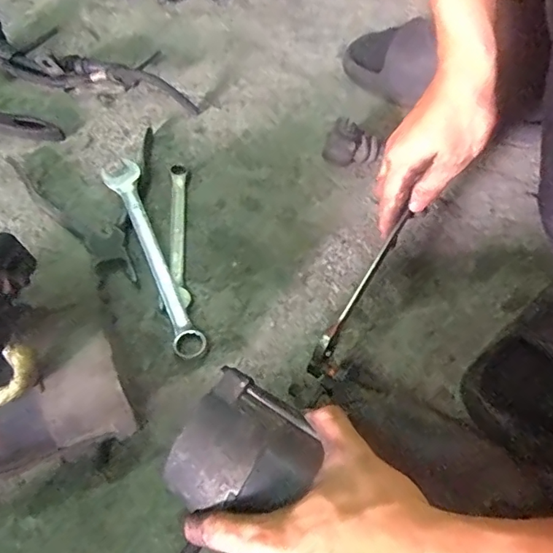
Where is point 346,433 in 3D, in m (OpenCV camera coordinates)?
(0.040, 0.089, 0.271)

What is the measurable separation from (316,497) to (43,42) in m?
0.632

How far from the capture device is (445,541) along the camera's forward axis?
209mm

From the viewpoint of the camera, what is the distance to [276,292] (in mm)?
451

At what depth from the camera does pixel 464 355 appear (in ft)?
1.369

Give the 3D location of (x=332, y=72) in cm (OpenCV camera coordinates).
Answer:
(7.1, -25.4, 60.8)

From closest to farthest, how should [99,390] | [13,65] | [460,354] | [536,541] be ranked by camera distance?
[536,541], [99,390], [460,354], [13,65]

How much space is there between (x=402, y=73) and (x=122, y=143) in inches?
13.05

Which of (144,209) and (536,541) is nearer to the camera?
(536,541)

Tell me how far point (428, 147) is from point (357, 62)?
0.915ft

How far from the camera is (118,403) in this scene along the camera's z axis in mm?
327

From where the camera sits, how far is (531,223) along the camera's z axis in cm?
49.0

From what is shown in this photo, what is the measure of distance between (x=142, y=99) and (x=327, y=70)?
229 millimetres

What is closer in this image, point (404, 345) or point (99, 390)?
point (99, 390)

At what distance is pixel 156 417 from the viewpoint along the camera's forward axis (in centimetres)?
38.1

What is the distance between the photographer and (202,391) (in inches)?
15.64

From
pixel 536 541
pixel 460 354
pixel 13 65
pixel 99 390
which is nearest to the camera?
pixel 536 541

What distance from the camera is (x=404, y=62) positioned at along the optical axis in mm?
564

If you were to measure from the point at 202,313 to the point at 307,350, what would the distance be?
3.95 inches

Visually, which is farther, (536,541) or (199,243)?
(199,243)

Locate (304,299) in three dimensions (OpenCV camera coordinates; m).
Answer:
(0.026, 0.022, 0.447)

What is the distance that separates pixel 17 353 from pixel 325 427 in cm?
19.1

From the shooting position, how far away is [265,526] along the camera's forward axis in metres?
0.241
